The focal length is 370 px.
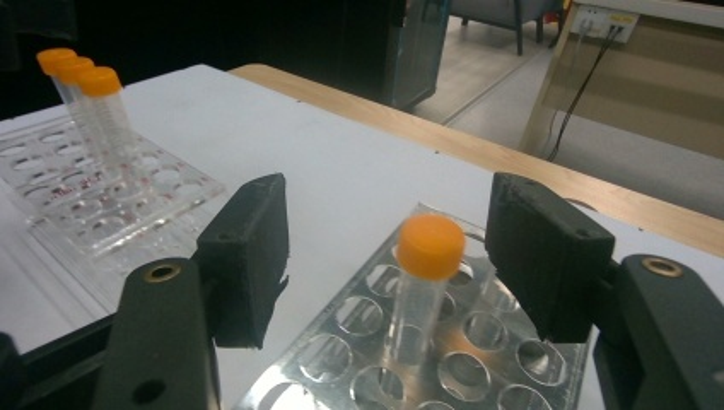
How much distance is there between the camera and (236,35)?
1.221 m

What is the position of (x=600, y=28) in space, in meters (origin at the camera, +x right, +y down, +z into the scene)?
(0.771, -0.571, 1.190)

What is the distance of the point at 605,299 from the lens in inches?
2.84

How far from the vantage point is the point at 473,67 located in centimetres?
281.3

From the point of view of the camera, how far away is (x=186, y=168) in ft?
0.784

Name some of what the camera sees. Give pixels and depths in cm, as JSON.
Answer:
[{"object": "orange-capped tube", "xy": [427, 282], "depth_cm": 11.7}]

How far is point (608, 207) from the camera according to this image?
1.260 feet

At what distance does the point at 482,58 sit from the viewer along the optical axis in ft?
9.775

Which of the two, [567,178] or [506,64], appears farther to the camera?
[506,64]

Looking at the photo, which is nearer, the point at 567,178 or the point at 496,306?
the point at 496,306

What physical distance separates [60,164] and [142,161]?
5.0 cm

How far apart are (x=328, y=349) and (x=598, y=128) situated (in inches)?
92.92

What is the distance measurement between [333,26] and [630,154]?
1578mm

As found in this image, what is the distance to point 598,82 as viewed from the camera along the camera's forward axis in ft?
4.150

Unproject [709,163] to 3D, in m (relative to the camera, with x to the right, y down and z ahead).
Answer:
(1.716, -0.206, 1.820)

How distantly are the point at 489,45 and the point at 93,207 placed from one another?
366.0 cm

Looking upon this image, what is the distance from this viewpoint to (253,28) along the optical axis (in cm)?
132.1
